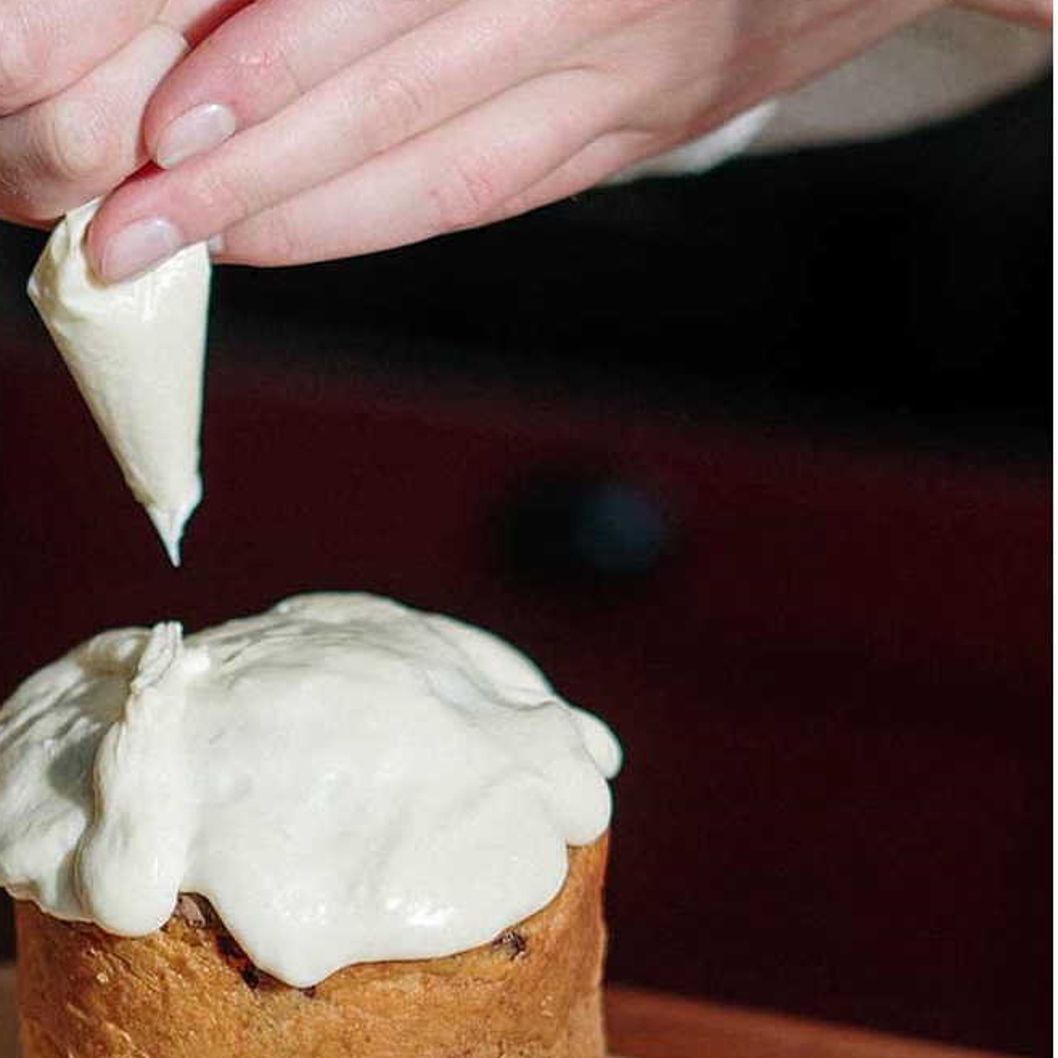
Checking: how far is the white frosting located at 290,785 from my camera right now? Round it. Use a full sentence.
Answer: In camera coordinates, the white frosting located at 290,785 has a depth of 0.64m.
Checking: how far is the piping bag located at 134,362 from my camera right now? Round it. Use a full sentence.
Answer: In camera coordinates, the piping bag located at 134,362 has a depth of 0.66m.
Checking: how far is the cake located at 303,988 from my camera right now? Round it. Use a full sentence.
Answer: In camera coordinates, the cake located at 303,988 has a depth of 0.64m.
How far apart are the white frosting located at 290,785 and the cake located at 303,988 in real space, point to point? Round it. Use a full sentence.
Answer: Measured in 3D, the distance from the white frosting located at 290,785 to the cake located at 303,988 is 0.03m.
